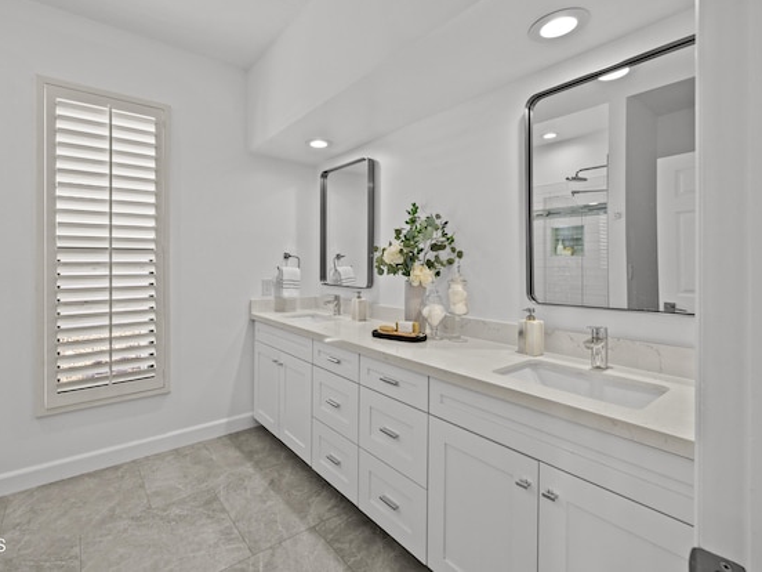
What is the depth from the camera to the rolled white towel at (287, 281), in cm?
297.7
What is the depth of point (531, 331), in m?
1.67
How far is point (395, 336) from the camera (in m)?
1.95
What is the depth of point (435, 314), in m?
2.03
